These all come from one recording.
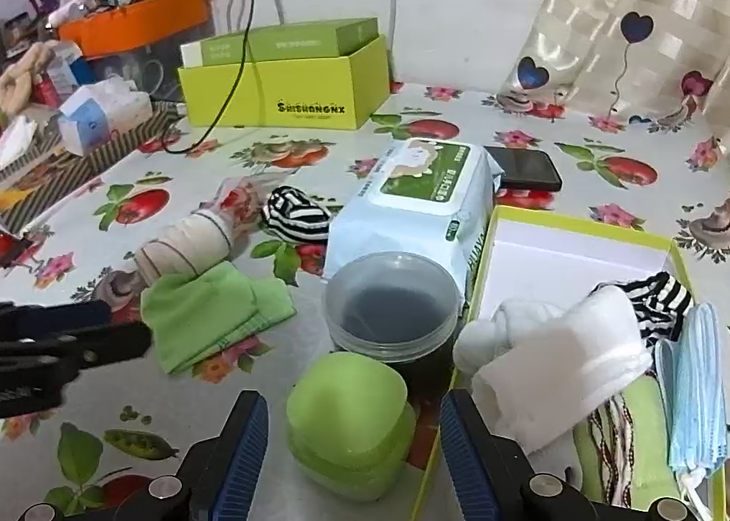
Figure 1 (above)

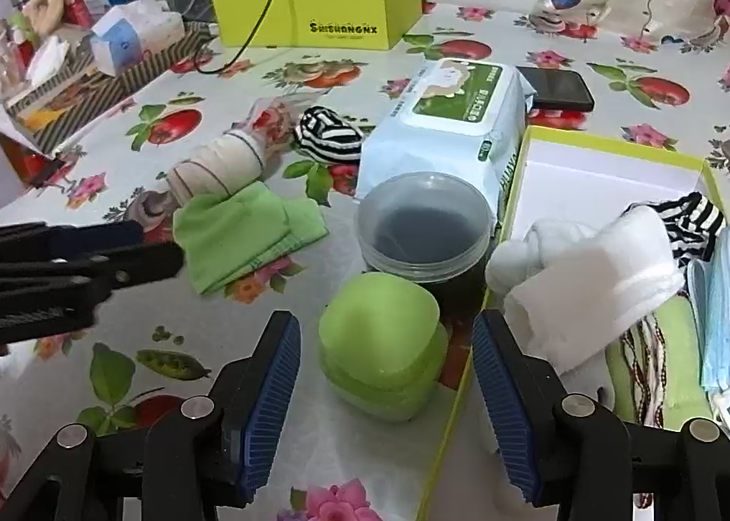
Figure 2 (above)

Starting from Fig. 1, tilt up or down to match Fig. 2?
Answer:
Down
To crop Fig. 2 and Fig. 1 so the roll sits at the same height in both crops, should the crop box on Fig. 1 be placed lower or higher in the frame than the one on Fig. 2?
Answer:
Lower
